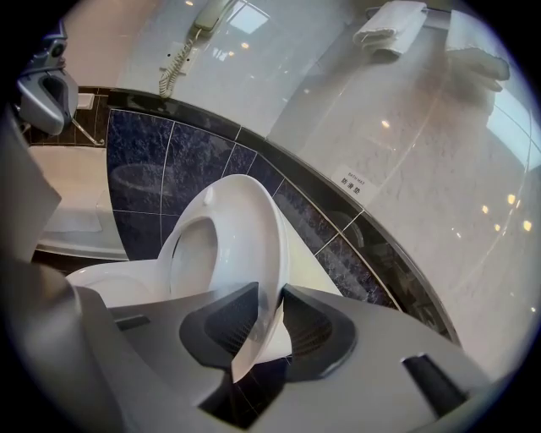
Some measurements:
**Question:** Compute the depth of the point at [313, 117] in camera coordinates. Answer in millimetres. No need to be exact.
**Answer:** ~310 mm.

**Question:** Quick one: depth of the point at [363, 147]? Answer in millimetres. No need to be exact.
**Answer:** ~215 mm.

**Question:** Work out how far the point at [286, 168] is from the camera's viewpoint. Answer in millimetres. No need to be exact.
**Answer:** ~379 mm.

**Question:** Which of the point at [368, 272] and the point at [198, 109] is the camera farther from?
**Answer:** The point at [198, 109].

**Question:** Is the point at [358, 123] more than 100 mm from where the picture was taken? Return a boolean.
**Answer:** True

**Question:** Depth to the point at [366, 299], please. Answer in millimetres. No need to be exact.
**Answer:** ~194 mm.

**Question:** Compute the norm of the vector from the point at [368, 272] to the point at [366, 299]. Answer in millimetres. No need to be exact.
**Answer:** ~57 mm.

